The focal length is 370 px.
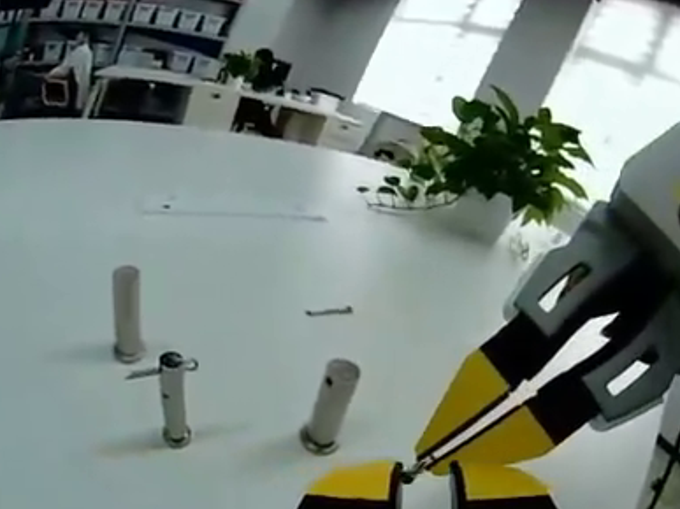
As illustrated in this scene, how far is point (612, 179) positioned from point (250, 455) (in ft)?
8.54

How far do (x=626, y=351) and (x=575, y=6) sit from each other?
3.29 metres

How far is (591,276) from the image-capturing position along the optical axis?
0.393 feet

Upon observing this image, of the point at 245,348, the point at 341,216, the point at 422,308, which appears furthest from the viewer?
the point at 341,216

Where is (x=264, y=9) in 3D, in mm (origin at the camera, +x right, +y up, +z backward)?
(-1255, 3472, -4429)

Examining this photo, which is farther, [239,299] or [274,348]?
[239,299]

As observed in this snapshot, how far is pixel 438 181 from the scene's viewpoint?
2.557 ft

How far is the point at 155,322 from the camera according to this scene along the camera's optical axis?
27.5 cm

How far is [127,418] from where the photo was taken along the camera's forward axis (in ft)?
0.62

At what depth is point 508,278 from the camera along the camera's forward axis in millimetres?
665

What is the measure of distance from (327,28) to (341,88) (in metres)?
1.40

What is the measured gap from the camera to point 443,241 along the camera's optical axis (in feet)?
2.37

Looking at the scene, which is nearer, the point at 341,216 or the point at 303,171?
the point at 341,216

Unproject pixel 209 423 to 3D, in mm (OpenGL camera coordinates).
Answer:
(-87, -102, -210)

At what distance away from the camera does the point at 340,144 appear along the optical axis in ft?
11.20

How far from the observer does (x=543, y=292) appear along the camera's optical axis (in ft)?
0.41

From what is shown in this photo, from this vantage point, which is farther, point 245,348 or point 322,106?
point 322,106

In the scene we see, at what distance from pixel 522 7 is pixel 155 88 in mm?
3544

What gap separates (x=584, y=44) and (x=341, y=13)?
3.83 m

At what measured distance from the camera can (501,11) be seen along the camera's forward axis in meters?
2.77

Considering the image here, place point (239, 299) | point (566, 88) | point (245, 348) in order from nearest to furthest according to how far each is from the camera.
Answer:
point (245, 348)
point (239, 299)
point (566, 88)

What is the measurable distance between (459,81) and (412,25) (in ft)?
4.04

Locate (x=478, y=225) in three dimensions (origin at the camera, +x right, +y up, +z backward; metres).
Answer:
(0.311, 0.070, -0.804)
